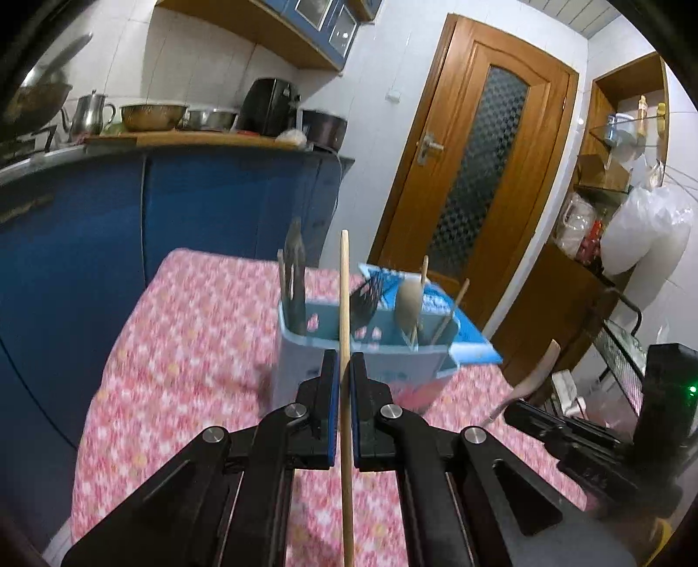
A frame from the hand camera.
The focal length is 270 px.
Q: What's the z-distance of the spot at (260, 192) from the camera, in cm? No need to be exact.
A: 79 cm
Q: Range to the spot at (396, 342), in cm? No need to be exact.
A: 28 cm
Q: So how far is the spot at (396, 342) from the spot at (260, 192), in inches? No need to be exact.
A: 28 in
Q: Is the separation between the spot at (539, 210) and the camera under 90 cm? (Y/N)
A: N
